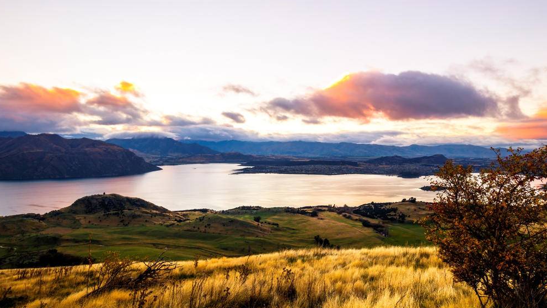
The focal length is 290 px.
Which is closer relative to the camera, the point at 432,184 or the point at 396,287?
the point at 432,184

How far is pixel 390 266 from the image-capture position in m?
9.86

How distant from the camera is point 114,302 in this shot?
6.24 metres

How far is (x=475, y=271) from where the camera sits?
4.56 meters

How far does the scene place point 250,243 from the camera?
53.6 m

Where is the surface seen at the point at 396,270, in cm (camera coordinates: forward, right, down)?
(879, 368, 350)

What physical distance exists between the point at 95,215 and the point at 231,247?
42229 mm

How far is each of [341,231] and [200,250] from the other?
36092 millimetres

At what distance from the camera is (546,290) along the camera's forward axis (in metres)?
4.11

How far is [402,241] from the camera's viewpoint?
5744 centimetres

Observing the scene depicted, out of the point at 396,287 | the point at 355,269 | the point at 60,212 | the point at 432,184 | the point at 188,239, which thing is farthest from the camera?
the point at 60,212

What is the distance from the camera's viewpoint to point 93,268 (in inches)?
497

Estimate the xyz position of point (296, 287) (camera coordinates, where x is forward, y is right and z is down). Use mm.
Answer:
(6826, 538, 3103)

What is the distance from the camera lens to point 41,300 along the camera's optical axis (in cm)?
705

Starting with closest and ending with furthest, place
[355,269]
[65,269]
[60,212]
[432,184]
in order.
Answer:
[432,184] < [355,269] < [65,269] < [60,212]

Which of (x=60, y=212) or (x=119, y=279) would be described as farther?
(x=60, y=212)

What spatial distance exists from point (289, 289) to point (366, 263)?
207 inches

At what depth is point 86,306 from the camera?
6.06 m

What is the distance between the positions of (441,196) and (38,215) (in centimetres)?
9314

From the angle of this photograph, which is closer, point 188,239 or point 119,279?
point 119,279

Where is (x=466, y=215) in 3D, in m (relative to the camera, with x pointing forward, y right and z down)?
(4.70, 3.12, 1.00)

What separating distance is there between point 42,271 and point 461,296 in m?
14.2

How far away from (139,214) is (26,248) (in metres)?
28.8
